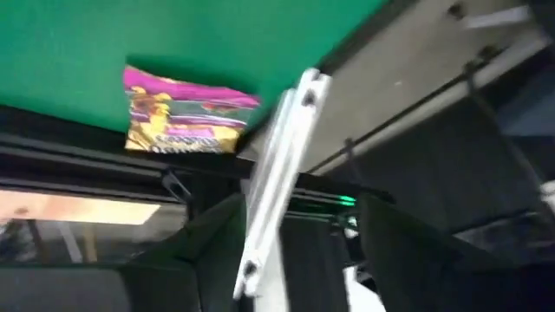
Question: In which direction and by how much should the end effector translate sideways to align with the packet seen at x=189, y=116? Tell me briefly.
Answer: That's 7.5 centimetres left.

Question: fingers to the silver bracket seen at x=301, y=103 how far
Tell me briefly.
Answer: 10.3 centimetres away.

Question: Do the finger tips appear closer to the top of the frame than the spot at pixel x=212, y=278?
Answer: Yes.

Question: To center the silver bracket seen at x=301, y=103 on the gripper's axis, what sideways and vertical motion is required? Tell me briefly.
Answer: Go 0.5 centimetres right and 2.5 centimetres up.

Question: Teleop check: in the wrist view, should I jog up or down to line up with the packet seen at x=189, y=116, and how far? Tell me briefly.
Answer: 1.5 centimetres up in the wrist view.

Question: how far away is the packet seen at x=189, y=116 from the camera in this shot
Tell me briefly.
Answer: Roughly 20.2 centimetres.

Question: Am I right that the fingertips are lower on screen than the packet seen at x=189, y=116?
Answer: Yes.

